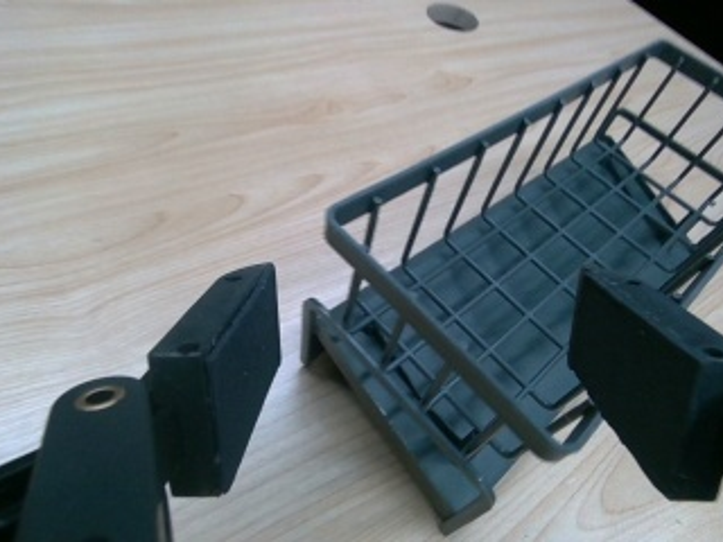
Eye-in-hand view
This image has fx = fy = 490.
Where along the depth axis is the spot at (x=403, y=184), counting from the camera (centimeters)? 18.2 centimetres.
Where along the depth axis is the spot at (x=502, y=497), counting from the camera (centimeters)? 20.3 centimetres.
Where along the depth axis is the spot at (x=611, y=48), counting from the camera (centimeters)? 46.3 centimetres.
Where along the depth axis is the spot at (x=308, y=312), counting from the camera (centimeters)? 20.1 centimetres.
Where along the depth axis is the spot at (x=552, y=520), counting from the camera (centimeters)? 20.1 centimetres.
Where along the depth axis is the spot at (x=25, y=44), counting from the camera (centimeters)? 32.8 centimetres.
